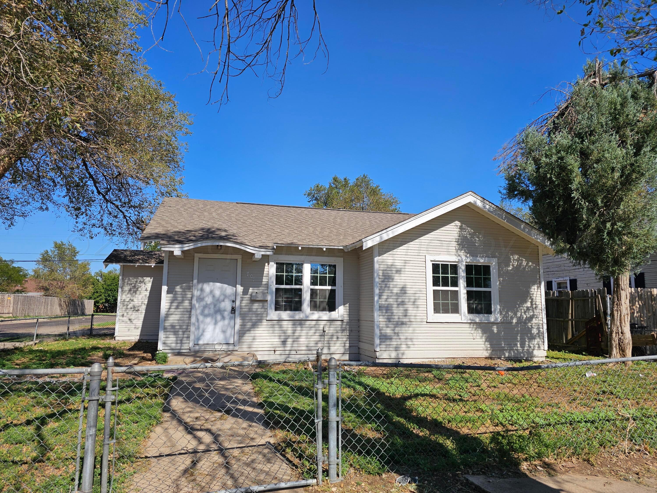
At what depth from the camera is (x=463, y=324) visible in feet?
35.8

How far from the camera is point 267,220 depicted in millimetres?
12977

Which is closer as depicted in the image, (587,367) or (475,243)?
(587,367)

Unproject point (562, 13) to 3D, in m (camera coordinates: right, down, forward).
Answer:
(3.04, -3.03, 5.25)

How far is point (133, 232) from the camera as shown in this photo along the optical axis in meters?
16.4

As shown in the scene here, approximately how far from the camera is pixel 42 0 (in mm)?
5594

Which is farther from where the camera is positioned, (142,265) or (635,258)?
(142,265)

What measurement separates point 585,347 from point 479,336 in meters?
4.31

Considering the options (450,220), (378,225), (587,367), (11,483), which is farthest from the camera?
(378,225)

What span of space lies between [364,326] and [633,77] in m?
9.62

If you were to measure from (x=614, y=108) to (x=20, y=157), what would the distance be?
14.6 metres

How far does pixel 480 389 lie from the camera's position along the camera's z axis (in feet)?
24.6

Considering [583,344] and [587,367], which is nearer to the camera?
[587,367]

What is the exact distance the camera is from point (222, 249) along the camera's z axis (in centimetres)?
1066

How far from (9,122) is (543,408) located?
9.84m

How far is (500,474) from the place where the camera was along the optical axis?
397 centimetres

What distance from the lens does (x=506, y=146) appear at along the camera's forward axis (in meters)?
12.1

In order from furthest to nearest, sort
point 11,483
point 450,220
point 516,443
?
point 450,220, point 516,443, point 11,483

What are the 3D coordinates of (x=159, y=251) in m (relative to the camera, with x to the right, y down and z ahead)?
(-8.20, 0.23, 19.61)

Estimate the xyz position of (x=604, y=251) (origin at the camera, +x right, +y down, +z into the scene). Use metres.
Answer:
(6.95, 0.14, 10.17)

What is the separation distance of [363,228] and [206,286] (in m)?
5.43

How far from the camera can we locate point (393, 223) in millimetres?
14438

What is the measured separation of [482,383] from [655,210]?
6316 millimetres
